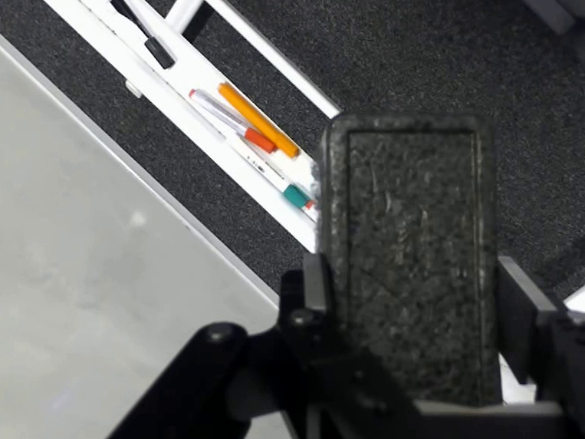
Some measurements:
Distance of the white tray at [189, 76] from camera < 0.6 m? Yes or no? no
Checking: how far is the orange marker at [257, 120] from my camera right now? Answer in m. 0.698 m
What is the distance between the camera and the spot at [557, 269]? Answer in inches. 55.7 in
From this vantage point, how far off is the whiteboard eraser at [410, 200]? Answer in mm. 156 mm
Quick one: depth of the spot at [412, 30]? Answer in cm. 133.8 cm
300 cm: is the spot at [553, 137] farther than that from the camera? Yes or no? no
